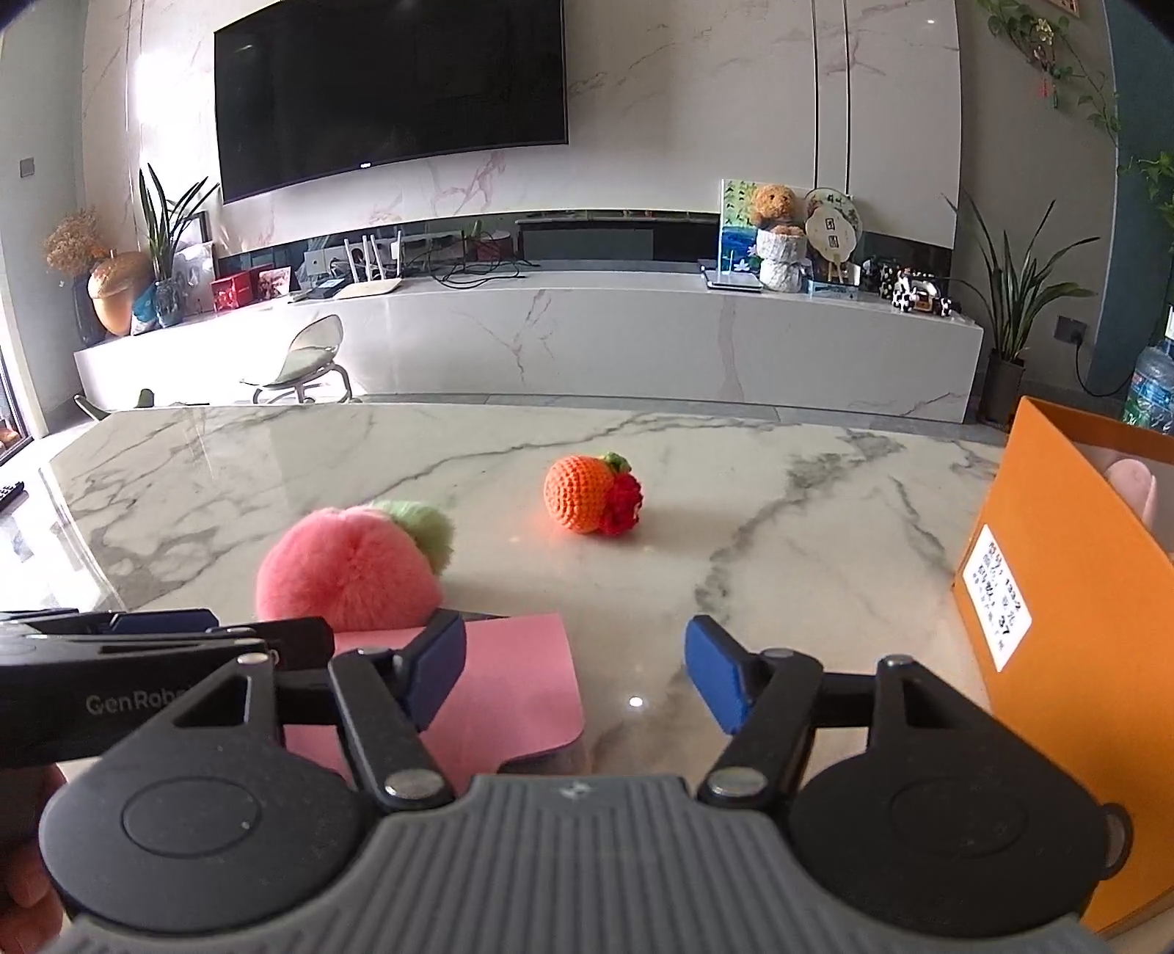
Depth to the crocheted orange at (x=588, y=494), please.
0.294 metres.

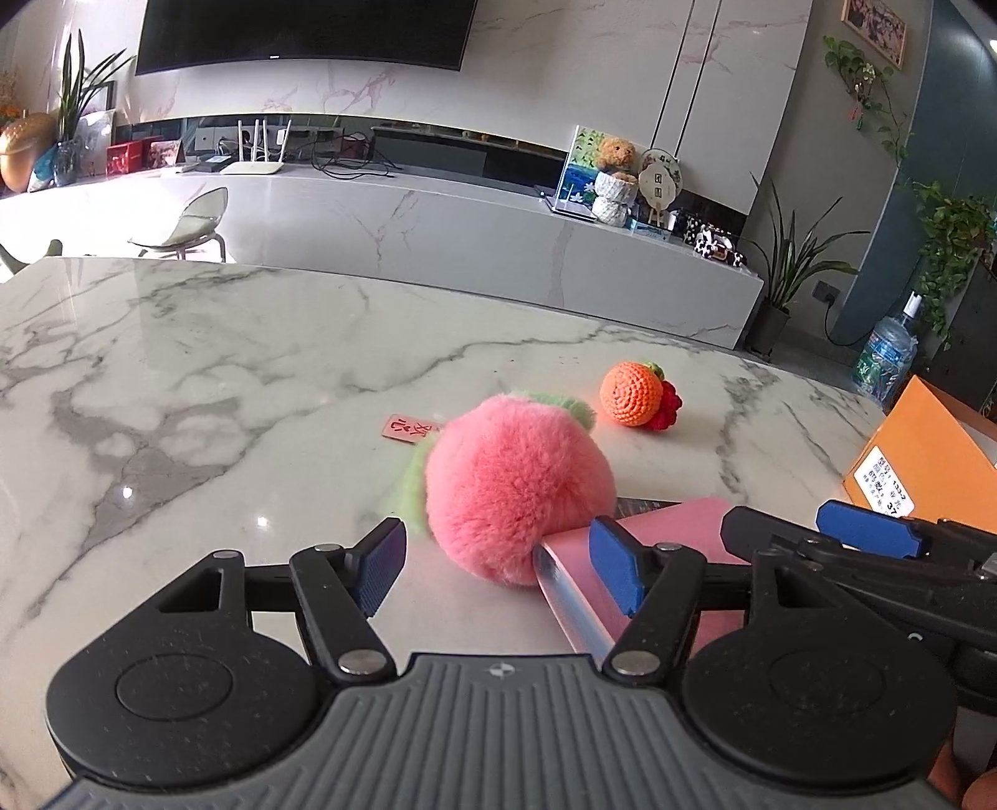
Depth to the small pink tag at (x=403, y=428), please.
0.262 metres.

